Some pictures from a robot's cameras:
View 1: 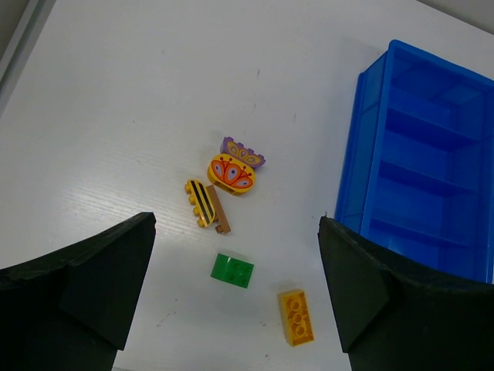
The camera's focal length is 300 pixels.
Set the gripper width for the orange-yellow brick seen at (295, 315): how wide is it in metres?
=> 0.036 m
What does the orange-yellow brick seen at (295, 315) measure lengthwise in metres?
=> 0.069 m
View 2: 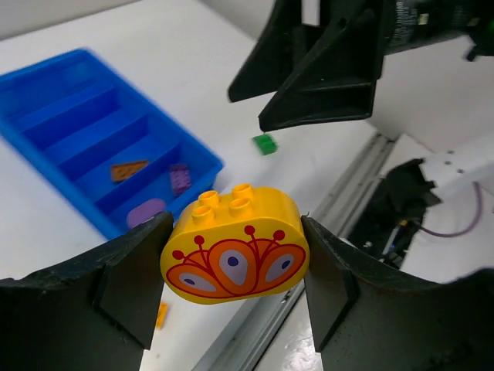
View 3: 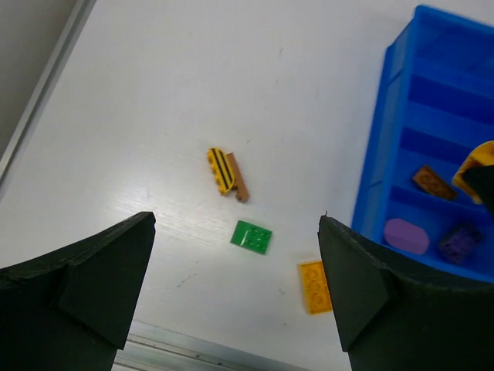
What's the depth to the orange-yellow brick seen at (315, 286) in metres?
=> 0.387 m
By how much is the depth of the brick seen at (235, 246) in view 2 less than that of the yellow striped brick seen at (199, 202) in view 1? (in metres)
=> 0.256 m
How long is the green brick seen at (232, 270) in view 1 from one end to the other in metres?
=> 0.049 m
